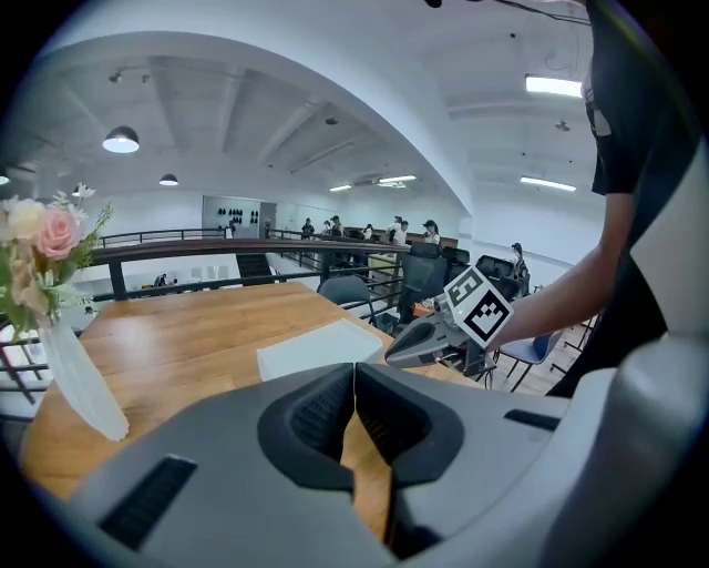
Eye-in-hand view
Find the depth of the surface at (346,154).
180.9 inches.
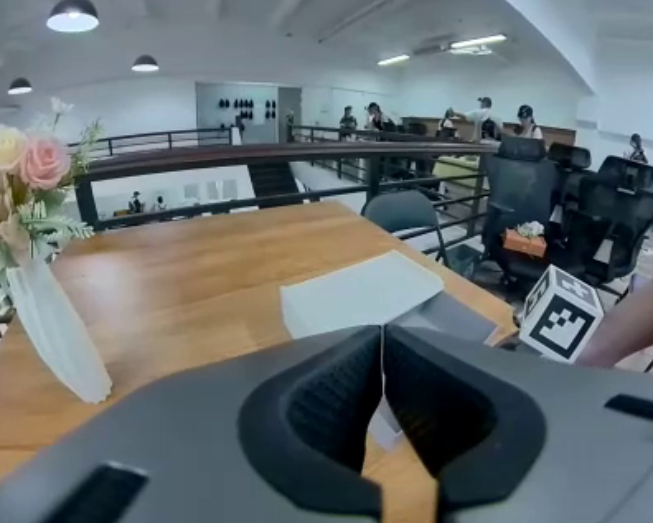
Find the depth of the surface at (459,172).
104.3 inches.
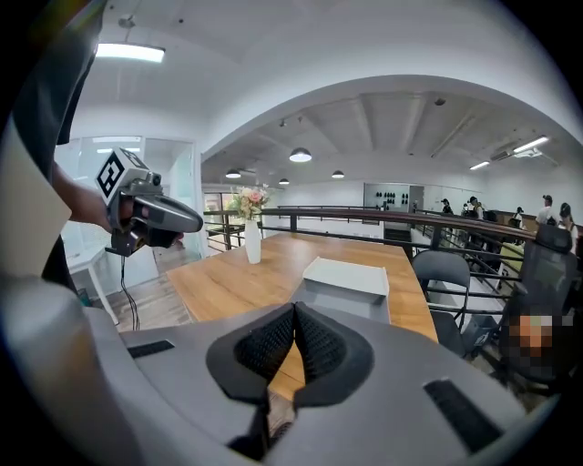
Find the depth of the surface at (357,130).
155.1 inches.
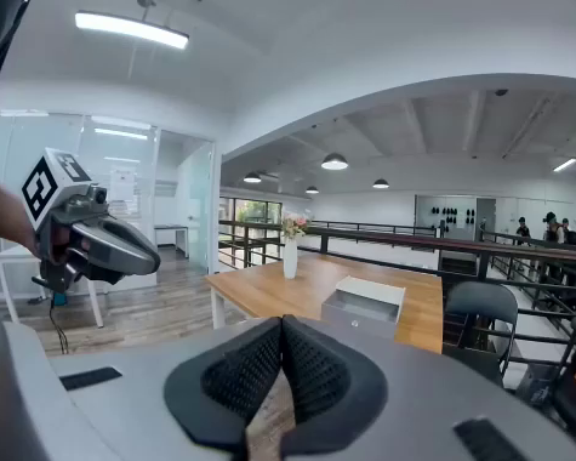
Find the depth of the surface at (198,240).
132.3 inches.
